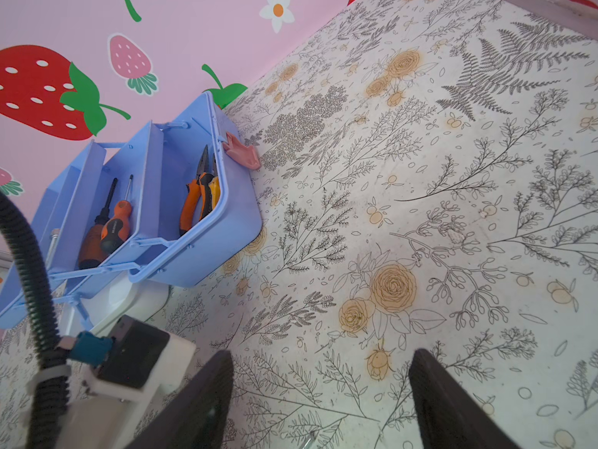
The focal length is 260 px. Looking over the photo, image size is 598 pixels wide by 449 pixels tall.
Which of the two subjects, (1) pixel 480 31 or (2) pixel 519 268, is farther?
(1) pixel 480 31

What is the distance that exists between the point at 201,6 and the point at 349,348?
1.813 feet

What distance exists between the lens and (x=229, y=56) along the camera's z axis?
1.701ft

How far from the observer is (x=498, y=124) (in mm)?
217

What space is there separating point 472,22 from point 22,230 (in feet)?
1.394

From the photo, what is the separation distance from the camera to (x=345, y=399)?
0.202m

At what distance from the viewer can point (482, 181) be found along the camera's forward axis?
0.206 metres

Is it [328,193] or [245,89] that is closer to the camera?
[328,193]

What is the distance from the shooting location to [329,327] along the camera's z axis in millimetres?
233

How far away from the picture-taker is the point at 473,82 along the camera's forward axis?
0.813 ft

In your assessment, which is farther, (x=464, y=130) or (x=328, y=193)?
(x=328, y=193)

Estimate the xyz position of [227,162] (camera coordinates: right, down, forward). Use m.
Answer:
(-0.089, -0.074, 0.339)

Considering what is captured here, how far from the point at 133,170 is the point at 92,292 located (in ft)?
0.646

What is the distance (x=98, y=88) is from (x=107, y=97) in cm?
1.8

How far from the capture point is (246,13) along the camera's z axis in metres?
0.472

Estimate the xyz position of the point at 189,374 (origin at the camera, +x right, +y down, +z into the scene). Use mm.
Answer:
(-118, 154, 302)

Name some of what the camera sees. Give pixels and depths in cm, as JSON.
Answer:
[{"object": "pink latch", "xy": [242, 154], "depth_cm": 38.9}]

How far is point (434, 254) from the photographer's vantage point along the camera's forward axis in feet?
0.674
